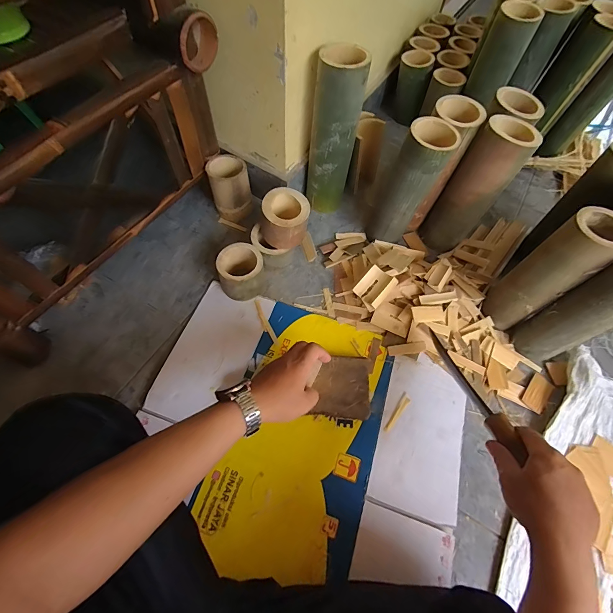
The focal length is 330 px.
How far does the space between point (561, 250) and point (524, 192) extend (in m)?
0.515

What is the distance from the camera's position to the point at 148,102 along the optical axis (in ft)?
1.709

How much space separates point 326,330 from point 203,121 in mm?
482

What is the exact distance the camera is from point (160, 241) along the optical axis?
0.740 meters

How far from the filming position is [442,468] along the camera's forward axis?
55.7 cm

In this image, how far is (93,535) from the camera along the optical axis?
289mm

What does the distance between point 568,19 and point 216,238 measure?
91.0 centimetres

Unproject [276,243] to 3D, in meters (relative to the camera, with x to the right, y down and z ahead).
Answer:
(-0.060, -0.126, 0.646)

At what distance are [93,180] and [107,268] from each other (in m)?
0.217

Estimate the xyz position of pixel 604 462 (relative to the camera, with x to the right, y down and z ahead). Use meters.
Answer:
(0.506, 0.264, 0.582)

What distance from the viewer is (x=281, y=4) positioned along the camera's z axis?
0.449 meters

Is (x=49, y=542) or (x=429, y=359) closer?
(x=49, y=542)

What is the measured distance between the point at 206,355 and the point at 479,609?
1.660 ft

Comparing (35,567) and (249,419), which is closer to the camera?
(35,567)

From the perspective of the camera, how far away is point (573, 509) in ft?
1.120

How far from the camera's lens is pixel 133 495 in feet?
1.052

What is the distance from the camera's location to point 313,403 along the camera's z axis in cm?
47.0

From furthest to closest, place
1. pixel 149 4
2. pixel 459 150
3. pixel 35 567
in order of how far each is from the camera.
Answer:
pixel 459 150
pixel 149 4
pixel 35 567

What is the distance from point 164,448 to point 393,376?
41.5 centimetres

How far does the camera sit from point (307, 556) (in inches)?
19.73

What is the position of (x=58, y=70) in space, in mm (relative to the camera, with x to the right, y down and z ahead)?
(-361, -343, 460)

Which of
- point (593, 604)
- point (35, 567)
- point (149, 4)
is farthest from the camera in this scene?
point (149, 4)

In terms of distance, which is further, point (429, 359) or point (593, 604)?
point (429, 359)
